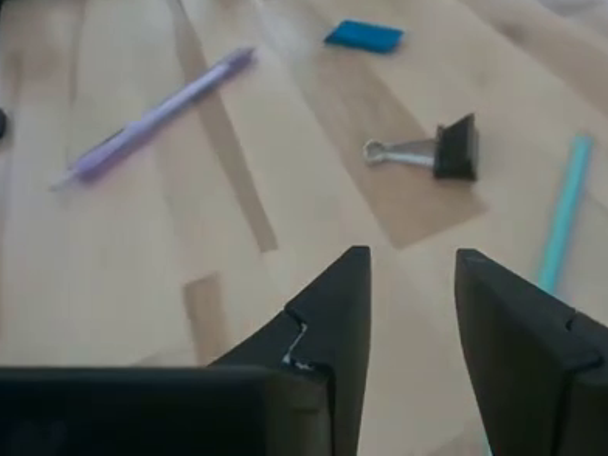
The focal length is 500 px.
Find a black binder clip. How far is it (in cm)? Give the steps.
Position in the image: (445, 154)
Endpoints: (365, 147), (476, 147)
Span in pixels = 476 - 365 = 111 px
Real span ~ 5.6 cm
Depth = focal length * real span / span in pixels = 500 * 5.6 / 111 = 25.2 cm
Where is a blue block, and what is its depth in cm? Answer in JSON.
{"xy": [373, 38], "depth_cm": 32.1}
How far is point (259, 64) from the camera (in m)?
0.32
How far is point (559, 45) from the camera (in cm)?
30.5
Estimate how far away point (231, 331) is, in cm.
19.3
